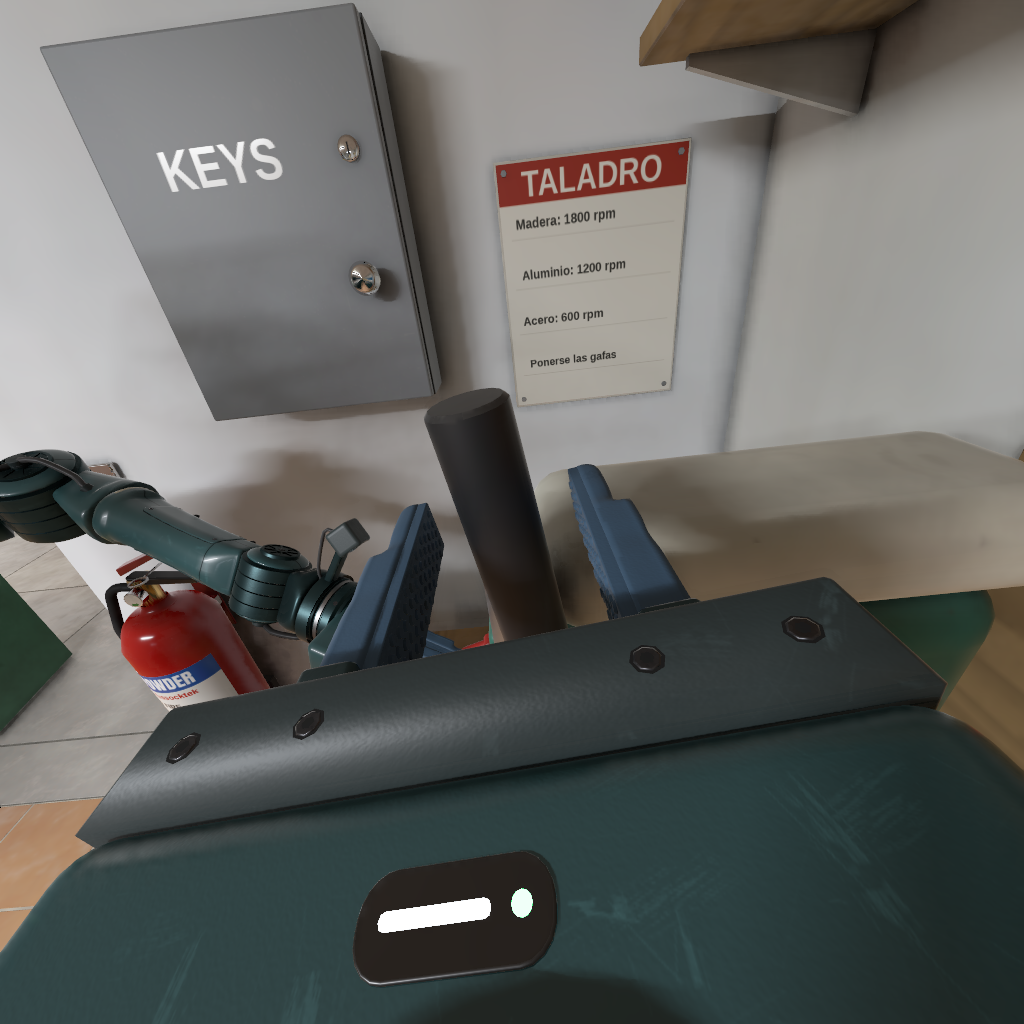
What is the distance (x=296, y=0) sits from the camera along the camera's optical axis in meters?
0.435

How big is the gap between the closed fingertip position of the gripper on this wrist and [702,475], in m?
0.116

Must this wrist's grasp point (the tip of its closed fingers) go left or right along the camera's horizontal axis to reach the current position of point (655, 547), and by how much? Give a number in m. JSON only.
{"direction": "right", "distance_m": 0.037}

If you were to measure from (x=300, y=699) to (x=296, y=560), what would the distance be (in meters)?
0.378

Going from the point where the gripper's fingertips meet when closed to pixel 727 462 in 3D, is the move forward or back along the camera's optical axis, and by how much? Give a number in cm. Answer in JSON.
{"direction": "forward", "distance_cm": 6.7}

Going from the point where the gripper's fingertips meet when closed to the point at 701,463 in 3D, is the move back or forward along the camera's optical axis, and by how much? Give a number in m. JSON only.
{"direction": "forward", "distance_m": 0.069}

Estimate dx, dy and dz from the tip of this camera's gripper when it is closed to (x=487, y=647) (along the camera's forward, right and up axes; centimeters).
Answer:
(-8.7, -0.1, -2.3)

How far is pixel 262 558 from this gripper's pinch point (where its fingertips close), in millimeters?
326

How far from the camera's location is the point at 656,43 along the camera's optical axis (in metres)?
0.336

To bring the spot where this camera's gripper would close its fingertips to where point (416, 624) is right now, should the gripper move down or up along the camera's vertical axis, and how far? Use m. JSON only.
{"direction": "down", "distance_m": 0.032}

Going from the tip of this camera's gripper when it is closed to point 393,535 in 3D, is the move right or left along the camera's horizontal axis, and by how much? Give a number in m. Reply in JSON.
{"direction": "left", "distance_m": 0.035}

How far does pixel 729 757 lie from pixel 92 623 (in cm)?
332.5

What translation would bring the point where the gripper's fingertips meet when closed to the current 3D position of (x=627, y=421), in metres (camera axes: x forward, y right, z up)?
(0.518, 0.191, 0.145)

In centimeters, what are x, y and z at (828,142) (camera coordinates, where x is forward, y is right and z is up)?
(42.0, 32.1, 37.5)

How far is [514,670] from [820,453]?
0.758 ft

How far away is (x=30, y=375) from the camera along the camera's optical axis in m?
0.610

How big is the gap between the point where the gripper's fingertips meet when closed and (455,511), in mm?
599

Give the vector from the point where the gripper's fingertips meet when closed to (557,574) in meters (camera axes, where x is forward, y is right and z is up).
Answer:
(0.021, 0.022, -0.028)

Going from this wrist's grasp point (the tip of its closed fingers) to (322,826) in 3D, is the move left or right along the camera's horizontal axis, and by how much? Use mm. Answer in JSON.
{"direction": "left", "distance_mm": 19}

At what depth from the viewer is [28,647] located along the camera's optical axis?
188.9 cm
